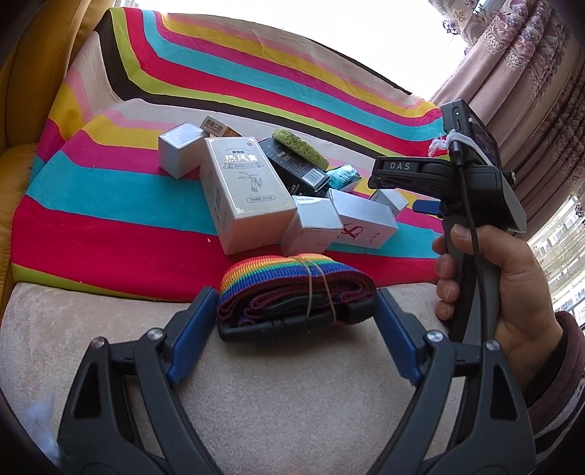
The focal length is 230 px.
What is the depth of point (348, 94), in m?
0.525
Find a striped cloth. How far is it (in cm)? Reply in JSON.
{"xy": [110, 205], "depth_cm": 15.3}
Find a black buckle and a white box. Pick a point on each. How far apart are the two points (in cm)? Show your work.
Black buckle: pixel (291, 306), depth ≈ 9.9 cm
White box: pixel (366, 219), depth ≈ 21.2 cm
Difference in the image plane ≈ 8.3 cm
Depth difference = 21.2 - 9.9 = 11.3 cm
Straight-line distance = √(difference in the image plane² + depth difference²) = √(8.3² + 11.3²) = 14.0 cm
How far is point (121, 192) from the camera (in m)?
0.166
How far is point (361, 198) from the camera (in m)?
0.230
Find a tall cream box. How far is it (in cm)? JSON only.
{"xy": [245, 190], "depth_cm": 15.8}
